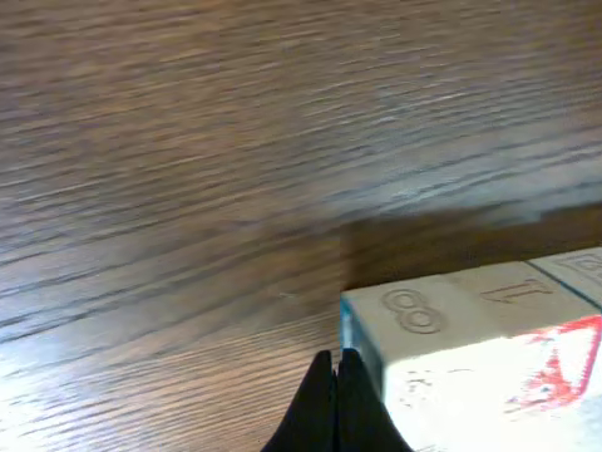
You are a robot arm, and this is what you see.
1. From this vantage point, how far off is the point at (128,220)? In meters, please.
0.092
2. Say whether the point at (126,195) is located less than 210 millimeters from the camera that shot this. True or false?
True.
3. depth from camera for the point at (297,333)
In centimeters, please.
11.3
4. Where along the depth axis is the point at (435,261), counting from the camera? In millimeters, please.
114
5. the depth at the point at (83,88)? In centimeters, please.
8.1
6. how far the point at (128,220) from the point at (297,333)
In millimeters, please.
52
